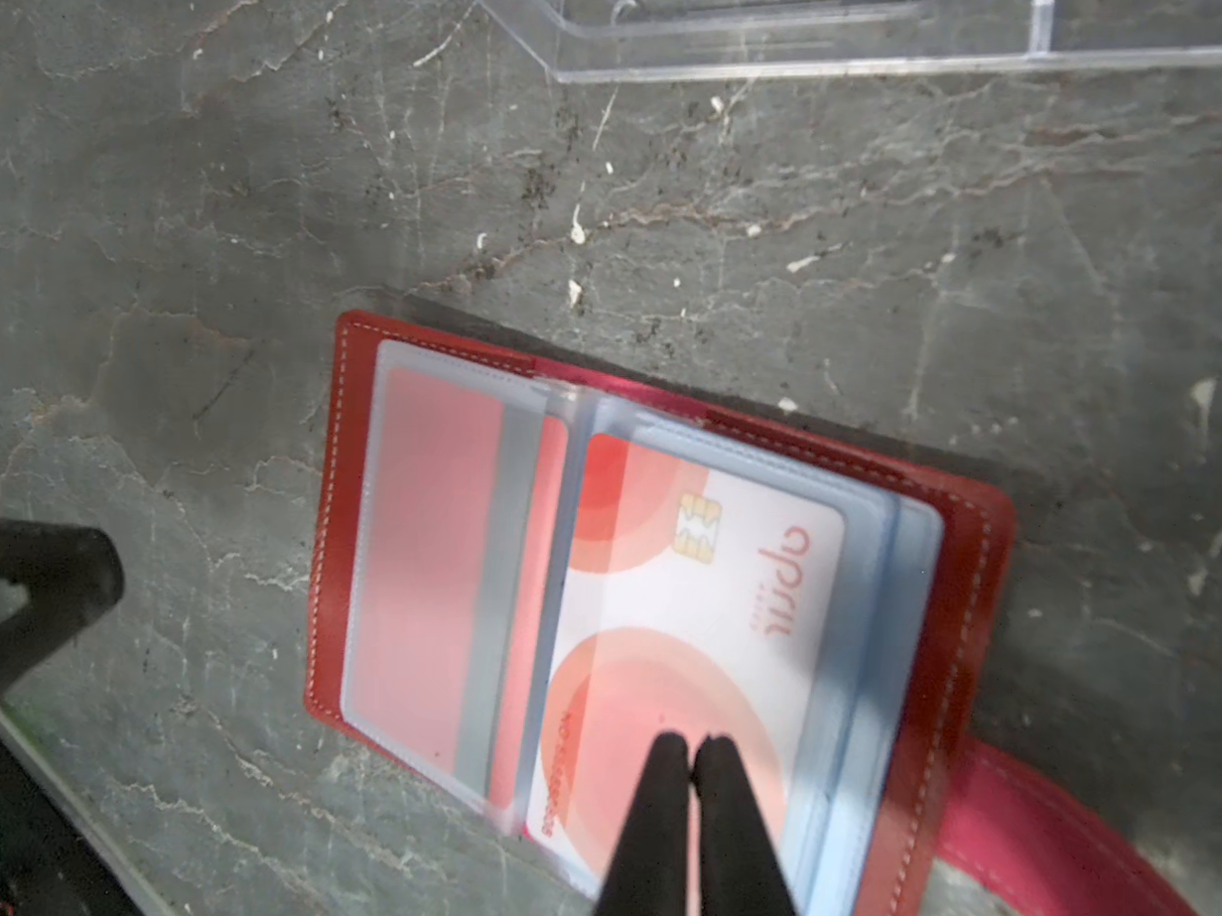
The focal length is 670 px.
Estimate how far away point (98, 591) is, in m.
0.136
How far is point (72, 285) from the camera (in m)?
0.248
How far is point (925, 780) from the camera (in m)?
0.112
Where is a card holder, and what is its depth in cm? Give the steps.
Position in the image: (600, 560)
Endpoints: (554, 866), (692, 399)
Size in the image = √((692 - 554)² + (866 - 399)²) = 487 px
Actual size ≈ 9.9 cm
Depth = focal length × actual size / size in the image = 670 × 9.9 / 487 = 13.6 cm
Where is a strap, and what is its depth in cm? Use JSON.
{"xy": [1023, 837], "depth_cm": 10.5}
